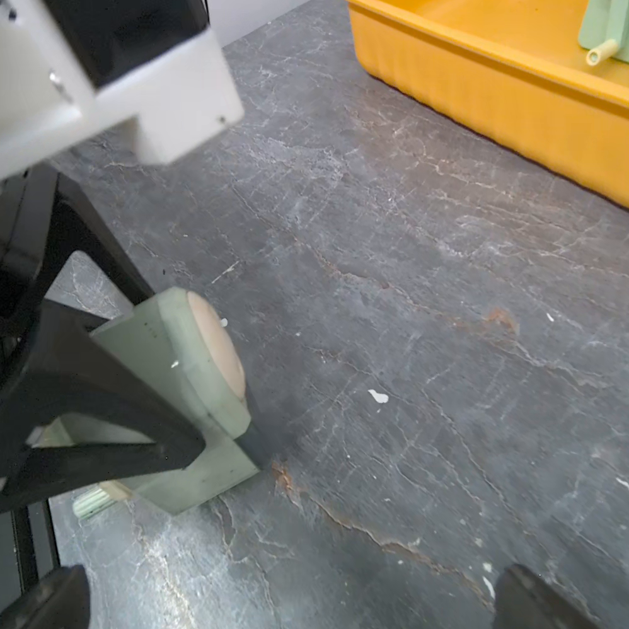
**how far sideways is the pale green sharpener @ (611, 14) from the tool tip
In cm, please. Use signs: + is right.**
23.1

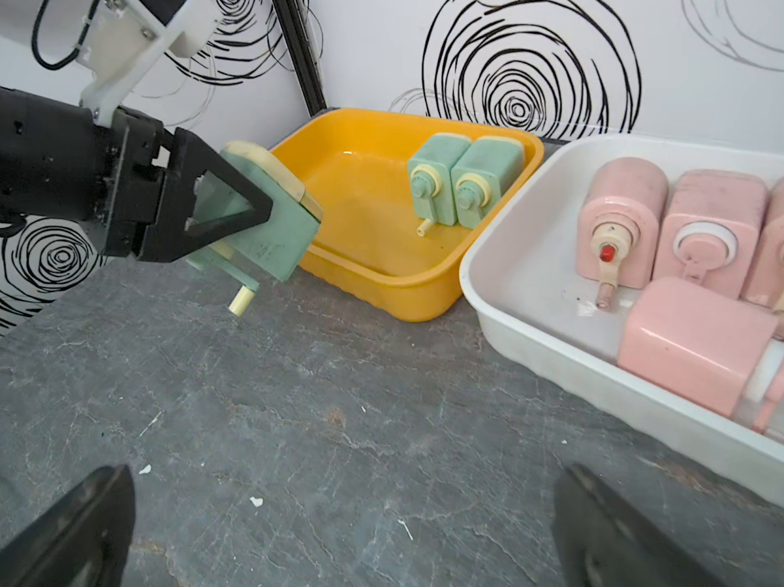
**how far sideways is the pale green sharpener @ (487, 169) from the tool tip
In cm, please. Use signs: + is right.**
13.9

